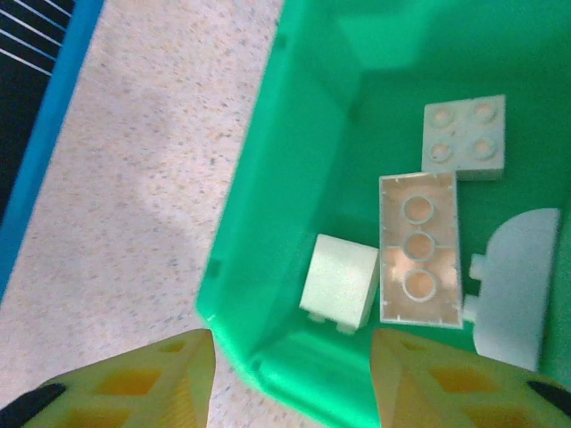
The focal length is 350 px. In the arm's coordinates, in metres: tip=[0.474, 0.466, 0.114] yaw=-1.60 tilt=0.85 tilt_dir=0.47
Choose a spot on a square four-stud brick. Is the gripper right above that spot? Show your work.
Square four-stud brick: at (464, 136)
Where the gripper would land: (379, 329)
Error right in the image: about 0.048 m
Error up in the image: about 0.081 m
Image right, in the arm's axes = (cos(yaw), sin(yaw)) = (cos(-1.60), sin(-1.60)) = (-0.029, -1.000)
Image up, in the arm's axes = (-sin(yaw), cos(yaw)) = (1.000, -0.029)
Move = error right * image right + error up * image up = 0.048 * (-0.029, -1.000) + 0.081 * (1.000, -0.029) = (0.080, -0.050) m
Goal = tip + move = (0.474, 0.466) + (0.080, -0.050) = (0.554, 0.416) m
Distance to move = sqrt(0.080^2 + (-0.050)^2) = 0.094 m
Lined up (within 0.02 m)? 0.094 >= 0.02, so no
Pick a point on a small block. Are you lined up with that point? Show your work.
Small block: at (337, 278)
Where the gripper would land: (379, 329)
Error right in the image: about -0.014 m
Error up in the image: about 0.024 m
Image right, in the arm's axes = (cos(yaw), sin(yaw)) = (cos(-1.60), sin(-1.60)) = (-0.029, -1.000)
Image up, in the arm's axes = (-sin(yaw), cos(yaw)) = (1.000, -0.029)
Move = error right * image right + error up * image up = -0.014 * (-0.029, -1.000) + 0.024 * (1.000, -0.029) = (0.024, 0.013) m
Goal = tip + move = (0.474, 0.466) + (0.024, 0.013) = (0.498, 0.479) m
Distance to move = sqrt(0.024^2 + 0.013^2) = 0.027 m
Lined up (within 0.02 m)? 0.027 >= 0.02, so no
